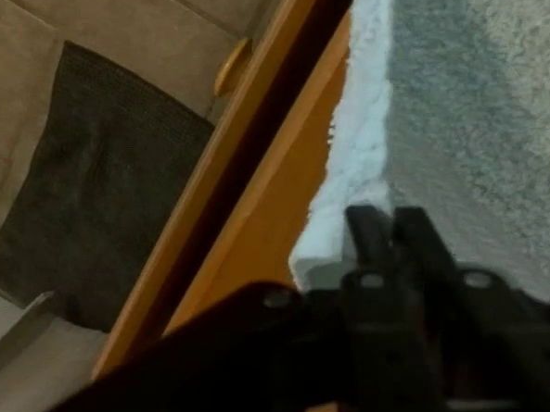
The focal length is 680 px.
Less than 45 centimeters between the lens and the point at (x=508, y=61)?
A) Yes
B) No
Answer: A
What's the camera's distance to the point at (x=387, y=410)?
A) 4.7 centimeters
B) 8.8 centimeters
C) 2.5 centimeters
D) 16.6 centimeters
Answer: B
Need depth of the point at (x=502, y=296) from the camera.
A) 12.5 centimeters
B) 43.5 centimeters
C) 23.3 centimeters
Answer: A
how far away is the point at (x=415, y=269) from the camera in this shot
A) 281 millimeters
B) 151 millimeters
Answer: B
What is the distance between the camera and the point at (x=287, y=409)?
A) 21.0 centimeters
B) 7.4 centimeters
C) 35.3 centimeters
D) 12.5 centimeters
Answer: D
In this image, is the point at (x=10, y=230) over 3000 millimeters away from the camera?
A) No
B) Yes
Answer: A
